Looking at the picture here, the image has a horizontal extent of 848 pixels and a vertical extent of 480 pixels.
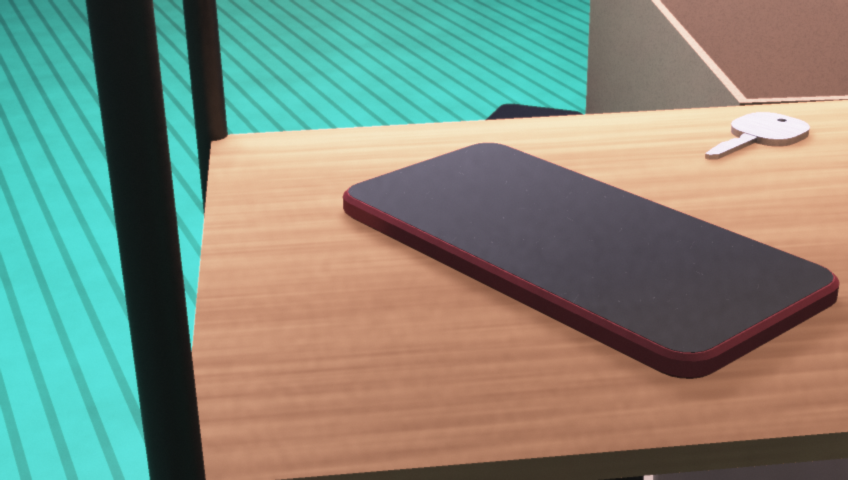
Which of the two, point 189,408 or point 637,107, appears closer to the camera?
point 189,408

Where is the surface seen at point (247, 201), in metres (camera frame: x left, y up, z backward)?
(0.064, 0.014, -0.458)

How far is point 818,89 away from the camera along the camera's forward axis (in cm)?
103.4

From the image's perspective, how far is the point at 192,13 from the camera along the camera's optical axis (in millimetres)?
491

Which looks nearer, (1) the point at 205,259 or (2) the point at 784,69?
(1) the point at 205,259

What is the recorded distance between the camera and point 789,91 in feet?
3.391

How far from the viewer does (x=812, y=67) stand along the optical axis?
40.38 inches

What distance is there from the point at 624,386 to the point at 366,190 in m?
0.140

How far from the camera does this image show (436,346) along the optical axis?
362 mm

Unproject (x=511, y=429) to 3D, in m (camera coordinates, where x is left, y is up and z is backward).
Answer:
(-0.023, -0.049, -0.323)

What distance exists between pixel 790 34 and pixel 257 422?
31.23 inches

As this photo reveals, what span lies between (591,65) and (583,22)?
14.68 inches

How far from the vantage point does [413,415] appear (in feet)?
1.081

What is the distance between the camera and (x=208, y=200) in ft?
1.507

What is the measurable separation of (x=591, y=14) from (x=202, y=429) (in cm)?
73.0

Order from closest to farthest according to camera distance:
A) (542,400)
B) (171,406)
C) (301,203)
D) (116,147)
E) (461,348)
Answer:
(116,147) → (171,406) → (542,400) → (461,348) → (301,203)

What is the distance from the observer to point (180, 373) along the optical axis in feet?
0.931

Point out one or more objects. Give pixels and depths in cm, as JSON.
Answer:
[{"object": "phone", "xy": [596, 256], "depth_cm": 39.4}]
